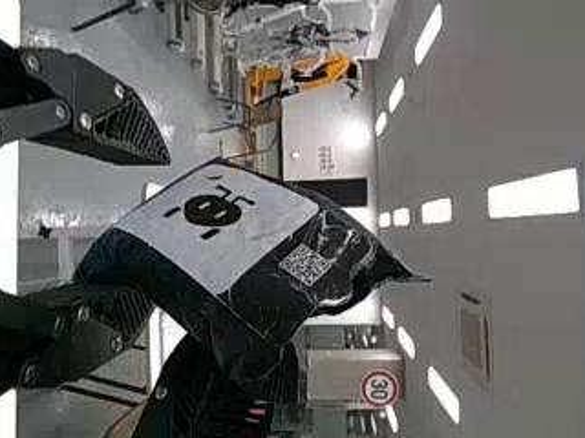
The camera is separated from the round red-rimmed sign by 4.68 m.
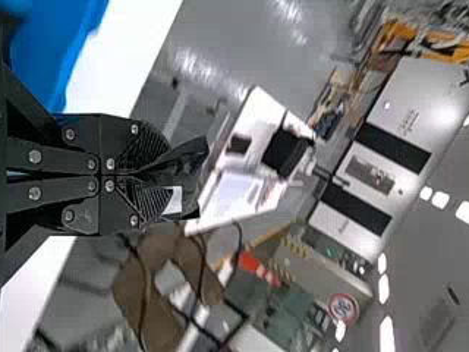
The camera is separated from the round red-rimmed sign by 4.70 m.
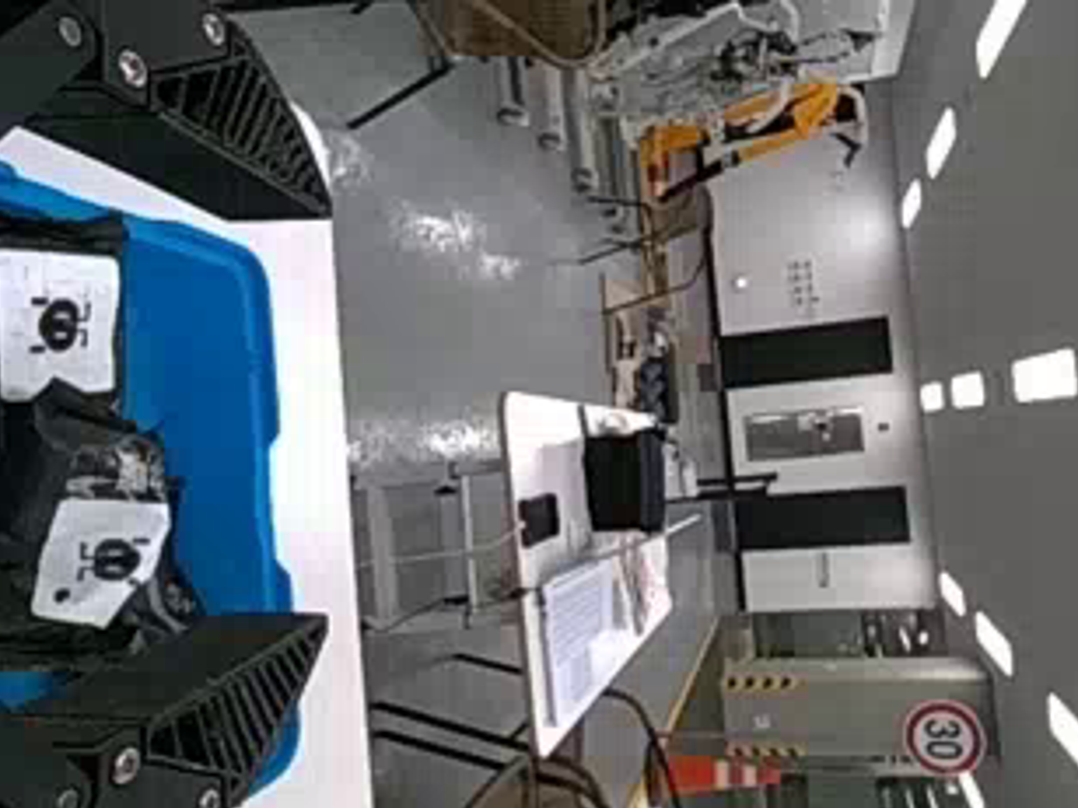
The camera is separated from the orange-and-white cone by 4.49 m.
